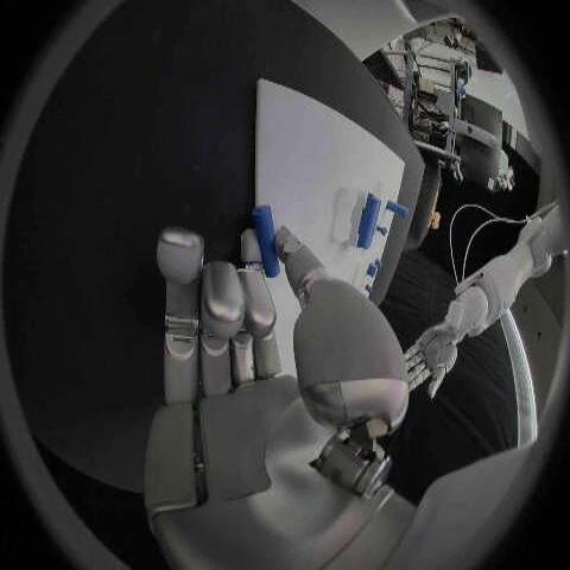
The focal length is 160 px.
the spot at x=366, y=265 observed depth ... 12.5 in
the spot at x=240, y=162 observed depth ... 4.0 in
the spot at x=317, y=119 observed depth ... 4.5 in
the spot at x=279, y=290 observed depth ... 6.8 in
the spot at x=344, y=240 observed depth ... 8.6 in
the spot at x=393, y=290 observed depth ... 63.8 in
